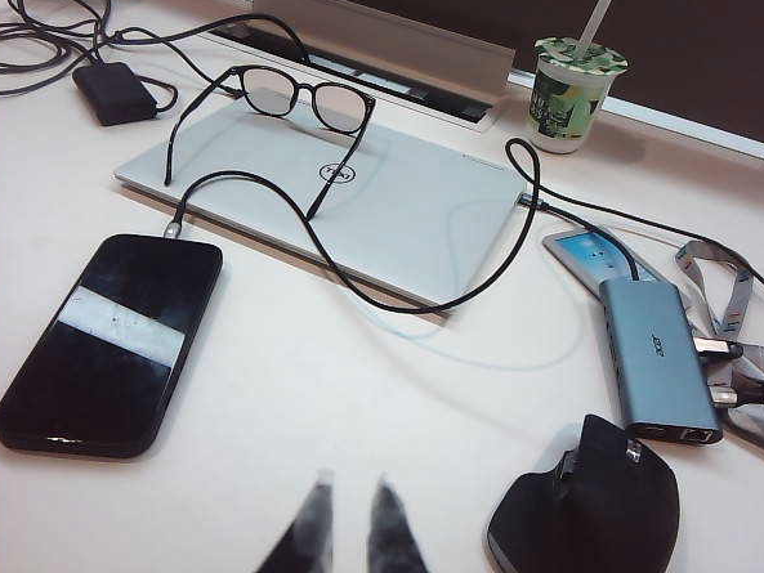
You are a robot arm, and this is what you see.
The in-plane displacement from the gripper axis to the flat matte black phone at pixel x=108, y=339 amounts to 16.8 cm left and 13.6 cm down.
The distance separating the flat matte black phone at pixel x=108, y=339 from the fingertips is 29.7 cm.
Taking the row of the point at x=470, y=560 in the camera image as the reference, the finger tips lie above it.
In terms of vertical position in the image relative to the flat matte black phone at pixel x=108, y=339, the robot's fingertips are further down.
